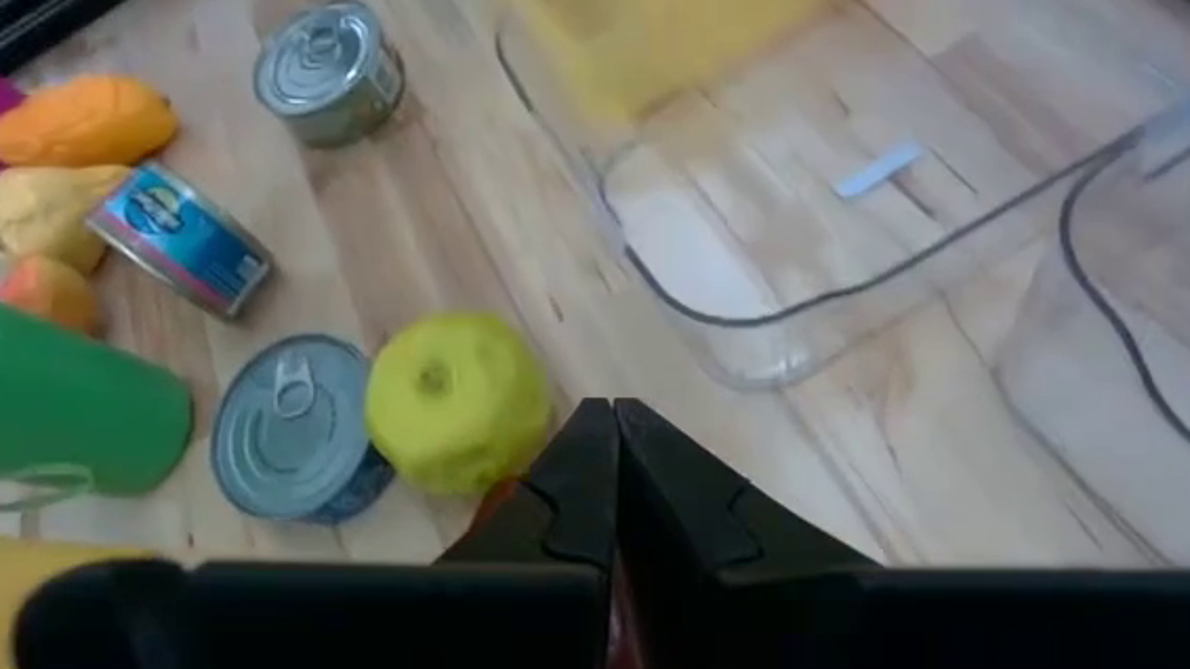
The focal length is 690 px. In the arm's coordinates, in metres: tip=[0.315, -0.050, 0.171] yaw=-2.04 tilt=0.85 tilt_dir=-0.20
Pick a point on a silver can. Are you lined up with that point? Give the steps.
Silver can: pixel (295, 426)
Where the gripper would land, going straight down: (710, 554)
Gap right in the image ≈ -0.178 m
Gap up in the image ≈ 0.058 m
Image right, in the arm's axes = (cos(yaw), sin(yaw)) = (cos(-2.04), sin(-2.04)) = (-0.452, -0.892)
Image up, in the arm's axes = (-sin(yaw), cos(yaw)) = (0.892, -0.452)
Move = gap right × image right + gap up × image up = -0.178 × (-0.452, -0.892) + 0.058 × (0.892, -0.452) = (0.132, 0.133) m
New position = tip + move = (0.315, -0.050) + (0.132, 0.133) = (0.447, 0.083) m
Length of the move = √(0.132² + 0.133²) = 0.187 m
Lined up (within 0.02 m)? 0.187 ≥ 0.02, so no
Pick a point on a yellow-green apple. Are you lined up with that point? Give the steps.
Yellow-green apple: pixel (457, 400)
Where the gripper would land, going straight down: (710, 554)
Gap right in the image ≈ -0.083 m
Gap up in the image ≈ 0.050 m
Image right, in the arm's axes = (cos(yaw), sin(yaw)) = (cos(-2.04), sin(-2.04)) = (-0.452, -0.892)
Image up, in the arm's axes = (-sin(yaw), cos(yaw)) = (0.892, -0.452)
Move = gap right × image right + gap up × image up = -0.083 × (-0.452, -0.892) + 0.050 × (0.892, -0.452) = (0.082, 0.051) m
New position = tip + move = (0.315, -0.050) + (0.082, 0.051) = (0.397, 0.001) m
Length of the move = √(0.082² + 0.051²) = 0.097 m
Lined up (within 0.02 m)? 0.097 ≥ 0.02, so no
